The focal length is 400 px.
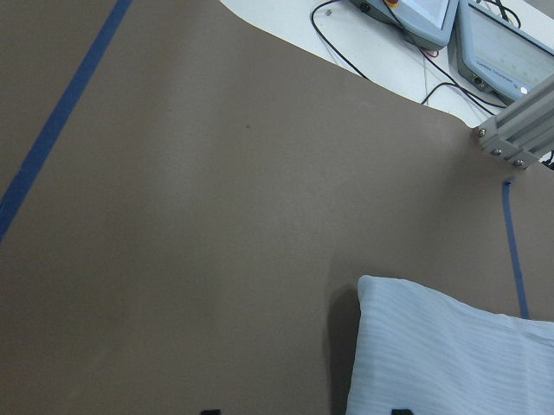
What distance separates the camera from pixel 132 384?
0.686 feet

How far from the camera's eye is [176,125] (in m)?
0.289

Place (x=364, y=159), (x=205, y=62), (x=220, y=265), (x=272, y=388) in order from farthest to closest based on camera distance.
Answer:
1. (x=364, y=159)
2. (x=205, y=62)
3. (x=220, y=265)
4. (x=272, y=388)

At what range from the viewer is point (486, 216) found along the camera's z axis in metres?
0.389

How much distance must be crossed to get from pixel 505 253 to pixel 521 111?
14.0cm

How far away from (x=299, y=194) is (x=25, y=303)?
0.188 metres

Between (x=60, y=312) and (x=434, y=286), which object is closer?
(x=60, y=312)

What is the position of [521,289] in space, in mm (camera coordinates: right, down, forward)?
(221, 72, 364)

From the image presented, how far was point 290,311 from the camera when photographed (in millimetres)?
263

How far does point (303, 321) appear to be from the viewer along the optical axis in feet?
0.865

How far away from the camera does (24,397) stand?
0.618 feet

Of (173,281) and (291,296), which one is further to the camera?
(291,296)

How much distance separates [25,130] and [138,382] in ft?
0.534

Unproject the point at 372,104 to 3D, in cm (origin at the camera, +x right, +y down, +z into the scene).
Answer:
(9.3, -10.3, 39.2)

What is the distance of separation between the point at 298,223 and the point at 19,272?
174 mm

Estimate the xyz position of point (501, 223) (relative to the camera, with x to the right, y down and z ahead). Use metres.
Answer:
(0.219, 0.013, 0.394)

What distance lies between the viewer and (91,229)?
0.234m

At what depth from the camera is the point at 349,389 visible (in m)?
0.256

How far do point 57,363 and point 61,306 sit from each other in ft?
0.093

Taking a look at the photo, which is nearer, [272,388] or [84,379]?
[84,379]

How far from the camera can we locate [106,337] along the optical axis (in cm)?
21.3

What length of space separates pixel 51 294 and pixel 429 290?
0.256 metres

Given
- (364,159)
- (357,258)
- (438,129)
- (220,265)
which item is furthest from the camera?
(438,129)
